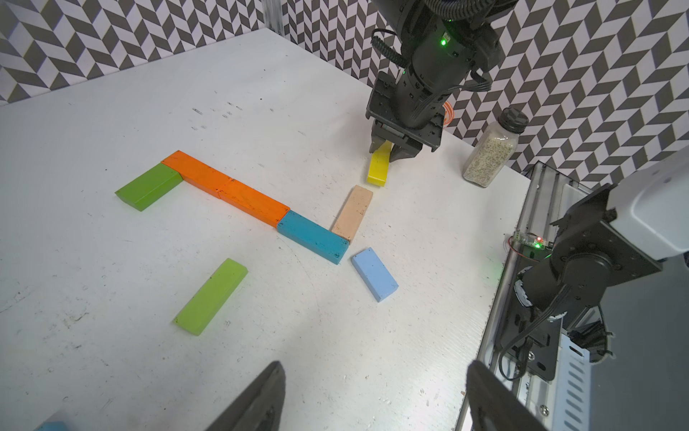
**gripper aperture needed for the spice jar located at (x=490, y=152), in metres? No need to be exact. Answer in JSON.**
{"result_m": 0.05}

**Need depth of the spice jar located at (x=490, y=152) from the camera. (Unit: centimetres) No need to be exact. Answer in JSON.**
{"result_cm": 38}

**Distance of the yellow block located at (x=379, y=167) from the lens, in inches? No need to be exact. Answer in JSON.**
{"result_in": 15}

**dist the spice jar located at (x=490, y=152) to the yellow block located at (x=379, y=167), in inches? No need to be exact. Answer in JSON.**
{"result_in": 7}

